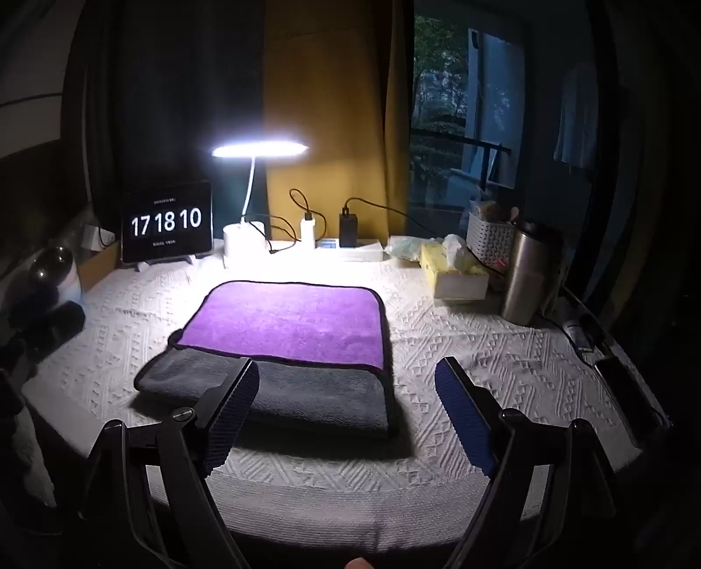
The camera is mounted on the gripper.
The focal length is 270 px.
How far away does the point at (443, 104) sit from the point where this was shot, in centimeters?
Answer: 207.1 centimeters
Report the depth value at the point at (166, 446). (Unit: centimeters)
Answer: 5.1 centimeters
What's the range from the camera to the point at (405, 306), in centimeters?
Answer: 44.5 centimeters
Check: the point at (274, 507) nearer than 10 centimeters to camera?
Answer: no
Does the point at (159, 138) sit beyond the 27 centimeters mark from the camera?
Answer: yes
